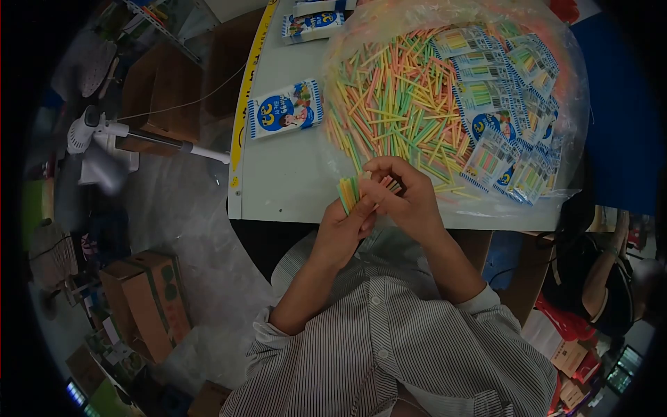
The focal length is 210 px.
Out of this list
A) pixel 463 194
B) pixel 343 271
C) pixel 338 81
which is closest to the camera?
pixel 338 81

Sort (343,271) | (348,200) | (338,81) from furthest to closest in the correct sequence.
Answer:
(343,271) > (338,81) > (348,200)

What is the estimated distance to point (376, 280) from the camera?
29.9cm

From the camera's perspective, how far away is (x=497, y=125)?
0.861 ft

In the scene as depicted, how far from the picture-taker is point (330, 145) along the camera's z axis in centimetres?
29.1

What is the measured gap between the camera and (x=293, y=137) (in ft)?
0.950

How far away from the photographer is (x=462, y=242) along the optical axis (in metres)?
0.456

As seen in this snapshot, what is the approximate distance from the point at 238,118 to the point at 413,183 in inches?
10.98

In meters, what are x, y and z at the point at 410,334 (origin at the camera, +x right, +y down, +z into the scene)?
(0.076, 0.145, 0.228)

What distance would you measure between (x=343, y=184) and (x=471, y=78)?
28.1 centimetres

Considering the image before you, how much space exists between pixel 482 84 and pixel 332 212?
314 millimetres

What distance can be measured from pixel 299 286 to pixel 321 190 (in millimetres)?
137

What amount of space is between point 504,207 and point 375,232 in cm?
28.5

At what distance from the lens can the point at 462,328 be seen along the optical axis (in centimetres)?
22.5

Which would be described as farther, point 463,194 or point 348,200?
point 463,194

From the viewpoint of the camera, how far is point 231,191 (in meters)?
0.294

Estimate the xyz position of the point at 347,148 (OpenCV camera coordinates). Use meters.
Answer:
(-0.001, -0.097, 0.292)

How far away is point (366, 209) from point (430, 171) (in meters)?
0.131

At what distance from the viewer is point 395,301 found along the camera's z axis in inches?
10.72

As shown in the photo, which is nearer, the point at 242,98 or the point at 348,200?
the point at 348,200

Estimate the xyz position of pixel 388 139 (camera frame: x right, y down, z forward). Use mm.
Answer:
(57, -111, 288)

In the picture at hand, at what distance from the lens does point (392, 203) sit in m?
0.212
